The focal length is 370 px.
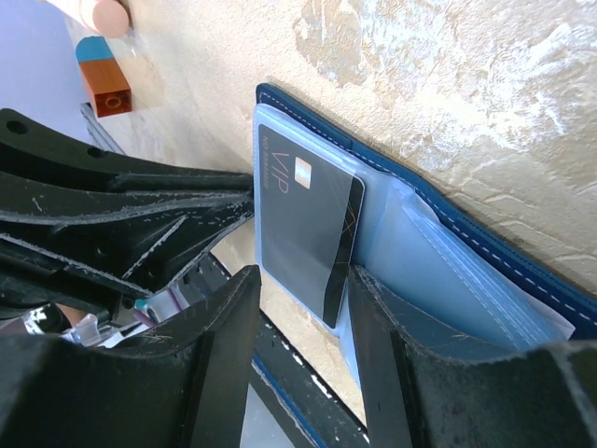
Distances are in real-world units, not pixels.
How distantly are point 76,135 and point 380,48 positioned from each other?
638 mm

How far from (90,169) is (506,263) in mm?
174

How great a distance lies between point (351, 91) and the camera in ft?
0.391

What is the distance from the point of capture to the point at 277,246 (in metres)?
0.179

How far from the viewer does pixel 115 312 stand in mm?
192

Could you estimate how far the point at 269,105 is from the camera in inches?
5.80

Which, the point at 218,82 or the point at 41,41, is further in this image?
the point at 41,41

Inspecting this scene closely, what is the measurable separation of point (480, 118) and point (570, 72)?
2.0 centimetres

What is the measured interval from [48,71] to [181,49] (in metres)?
0.451

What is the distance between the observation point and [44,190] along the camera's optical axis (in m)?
0.153

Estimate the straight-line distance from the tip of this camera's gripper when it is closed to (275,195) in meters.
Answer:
0.036

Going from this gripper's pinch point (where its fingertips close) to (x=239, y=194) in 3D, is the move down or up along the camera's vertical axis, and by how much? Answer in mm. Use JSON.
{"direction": "up", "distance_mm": 35}

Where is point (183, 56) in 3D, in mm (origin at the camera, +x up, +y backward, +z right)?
(102, -215, -72)

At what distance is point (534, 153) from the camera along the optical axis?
0.082m

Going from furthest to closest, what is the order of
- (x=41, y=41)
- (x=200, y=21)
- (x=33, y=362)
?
(x=41, y=41), (x=200, y=21), (x=33, y=362)

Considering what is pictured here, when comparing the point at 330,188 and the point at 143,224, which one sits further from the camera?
the point at 143,224

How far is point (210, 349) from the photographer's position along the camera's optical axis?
0.254ft

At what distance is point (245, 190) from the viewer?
18.5cm

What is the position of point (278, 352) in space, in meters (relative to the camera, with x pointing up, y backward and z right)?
(-0.087, -0.259, -0.019)

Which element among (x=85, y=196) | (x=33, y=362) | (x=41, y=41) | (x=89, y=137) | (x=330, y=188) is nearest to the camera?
(x=33, y=362)

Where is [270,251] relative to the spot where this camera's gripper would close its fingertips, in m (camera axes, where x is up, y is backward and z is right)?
(0.007, -0.037, -0.016)

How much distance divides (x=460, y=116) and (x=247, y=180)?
117 millimetres

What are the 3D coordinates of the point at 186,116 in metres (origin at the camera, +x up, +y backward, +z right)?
(0.076, -0.245, -0.080)

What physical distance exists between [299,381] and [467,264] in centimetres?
18.1

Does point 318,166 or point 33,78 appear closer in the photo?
point 318,166

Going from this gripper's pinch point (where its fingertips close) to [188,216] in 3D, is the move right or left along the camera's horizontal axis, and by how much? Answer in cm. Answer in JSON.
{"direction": "left", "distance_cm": 5.6}

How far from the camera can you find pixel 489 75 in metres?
0.084
